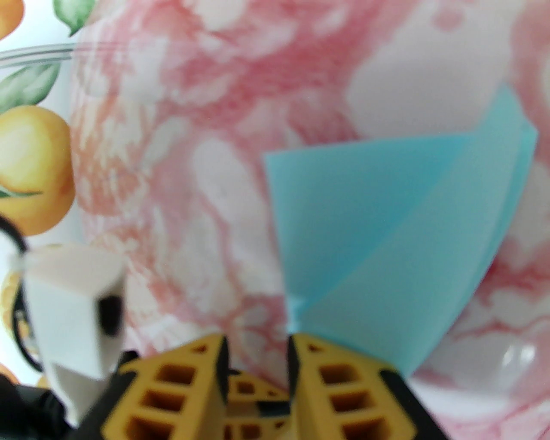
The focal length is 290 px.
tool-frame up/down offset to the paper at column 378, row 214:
4.8cm up.
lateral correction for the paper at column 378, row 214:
3.2cm to the right.
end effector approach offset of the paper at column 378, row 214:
1.0cm.
